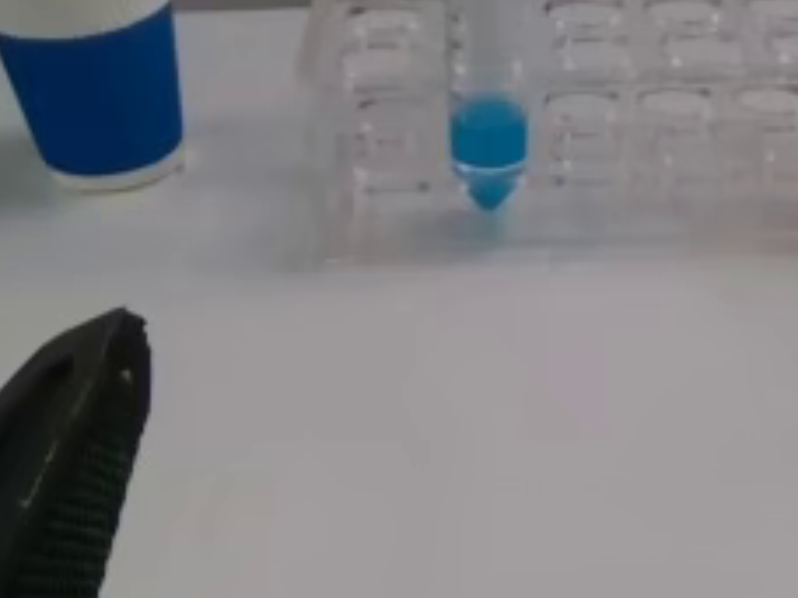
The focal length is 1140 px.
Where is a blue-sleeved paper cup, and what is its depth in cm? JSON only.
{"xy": [68, 61], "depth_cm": 42.0}
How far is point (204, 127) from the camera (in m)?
0.51
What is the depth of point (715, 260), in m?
0.41
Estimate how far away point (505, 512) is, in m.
0.32
